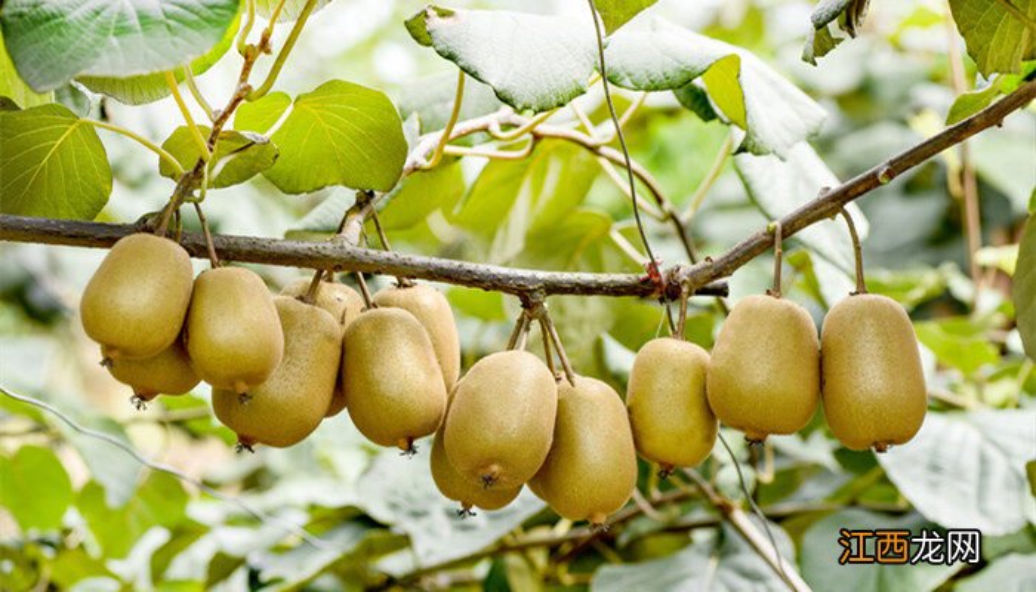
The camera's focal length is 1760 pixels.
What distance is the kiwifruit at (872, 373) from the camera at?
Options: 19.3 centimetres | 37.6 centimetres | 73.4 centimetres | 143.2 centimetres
73.4 centimetres
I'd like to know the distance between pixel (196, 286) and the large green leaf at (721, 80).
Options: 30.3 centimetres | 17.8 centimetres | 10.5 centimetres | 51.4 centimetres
30.3 centimetres
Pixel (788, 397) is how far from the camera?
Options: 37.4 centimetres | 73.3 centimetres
73.3 centimetres
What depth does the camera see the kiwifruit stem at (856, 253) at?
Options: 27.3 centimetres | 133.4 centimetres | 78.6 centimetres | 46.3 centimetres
78.6 centimetres
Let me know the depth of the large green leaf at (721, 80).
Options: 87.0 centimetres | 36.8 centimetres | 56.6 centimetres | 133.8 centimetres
87.0 centimetres
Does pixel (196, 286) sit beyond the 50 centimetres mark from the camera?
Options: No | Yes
Yes
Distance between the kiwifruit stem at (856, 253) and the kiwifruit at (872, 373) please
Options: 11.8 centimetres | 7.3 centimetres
7.3 centimetres
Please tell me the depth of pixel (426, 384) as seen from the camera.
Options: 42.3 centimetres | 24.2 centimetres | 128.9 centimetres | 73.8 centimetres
73.8 centimetres
